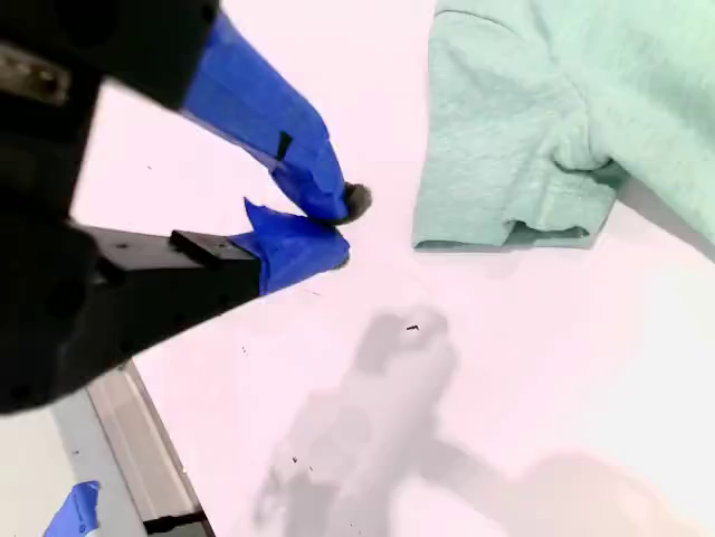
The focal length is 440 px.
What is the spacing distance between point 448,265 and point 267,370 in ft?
0.362

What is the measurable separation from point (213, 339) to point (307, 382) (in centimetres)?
7.4

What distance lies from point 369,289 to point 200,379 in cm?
12.4

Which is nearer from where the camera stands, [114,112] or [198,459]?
[198,459]

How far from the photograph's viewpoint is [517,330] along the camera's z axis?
16.2 cm

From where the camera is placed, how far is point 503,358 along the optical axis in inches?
6.41

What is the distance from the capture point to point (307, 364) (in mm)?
215

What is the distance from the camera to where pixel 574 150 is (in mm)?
156

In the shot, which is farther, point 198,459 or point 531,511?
point 198,459

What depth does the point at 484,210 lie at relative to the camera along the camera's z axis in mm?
173

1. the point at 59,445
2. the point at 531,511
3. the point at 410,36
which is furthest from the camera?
the point at 59,445

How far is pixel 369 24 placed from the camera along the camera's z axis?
23.0cm

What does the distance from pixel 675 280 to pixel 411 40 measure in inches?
6.13

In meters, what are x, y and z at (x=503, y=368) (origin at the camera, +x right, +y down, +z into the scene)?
(0.052, 0.035, 0.162)

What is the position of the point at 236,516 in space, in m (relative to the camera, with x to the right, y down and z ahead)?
(-0.064, 0.123, 0.222)

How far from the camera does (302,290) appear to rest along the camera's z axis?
0.224 meters

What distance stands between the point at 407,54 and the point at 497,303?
0.425 ft

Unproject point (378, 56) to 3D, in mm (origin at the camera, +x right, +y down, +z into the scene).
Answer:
(9, -111, 224)

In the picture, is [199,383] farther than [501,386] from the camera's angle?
Yes

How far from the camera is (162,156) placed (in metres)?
0.300

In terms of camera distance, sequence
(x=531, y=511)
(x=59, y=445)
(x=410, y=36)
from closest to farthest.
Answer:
(x=531, y=511) < (x=410, y=36) < (x=59, y=445)

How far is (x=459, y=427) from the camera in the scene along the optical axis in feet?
0.545

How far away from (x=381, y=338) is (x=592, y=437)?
8.9 cm
